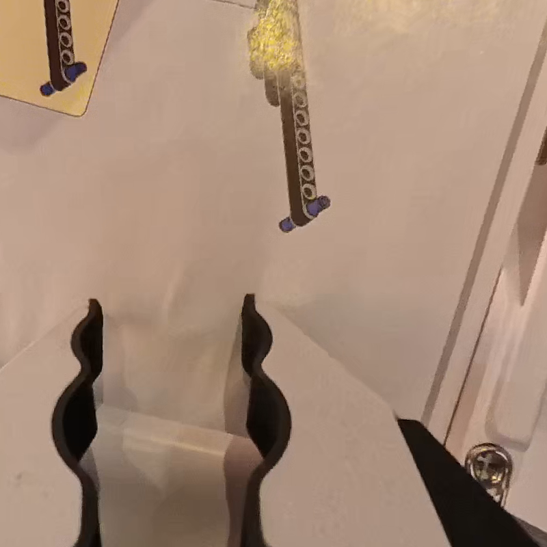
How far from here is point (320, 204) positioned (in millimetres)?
161

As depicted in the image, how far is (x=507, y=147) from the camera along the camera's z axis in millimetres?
166

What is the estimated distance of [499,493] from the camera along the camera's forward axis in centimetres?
14.1

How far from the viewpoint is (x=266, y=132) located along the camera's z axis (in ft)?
0.539

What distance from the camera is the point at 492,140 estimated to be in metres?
0.167

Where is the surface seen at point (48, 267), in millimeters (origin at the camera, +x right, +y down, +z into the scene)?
(-65, -1, 150)

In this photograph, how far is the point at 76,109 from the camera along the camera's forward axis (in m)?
0.161

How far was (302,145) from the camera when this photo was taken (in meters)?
0.164

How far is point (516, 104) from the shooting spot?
0.169m

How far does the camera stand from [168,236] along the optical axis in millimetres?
156
